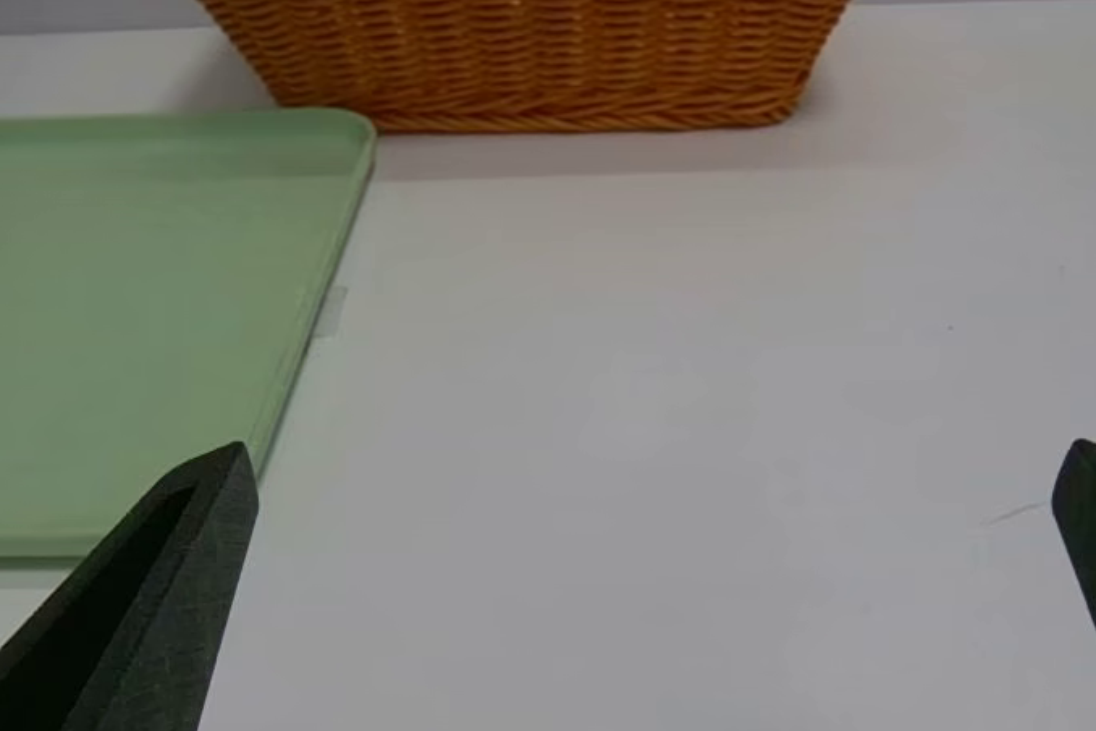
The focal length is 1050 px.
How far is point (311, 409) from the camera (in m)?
0.314
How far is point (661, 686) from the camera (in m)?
0.232
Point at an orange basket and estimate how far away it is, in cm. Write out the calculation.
Position in the image: (442, 31)
Endpoints: (227, 32), (828, 32)
Size in the image = 828 - 227 = 601 px
Real size ≈ 24.0 cm
Depth = focal length × real size / size in the image = 1050 × 24.0 / 601 = 41.9 cm
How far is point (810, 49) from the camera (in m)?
0.419
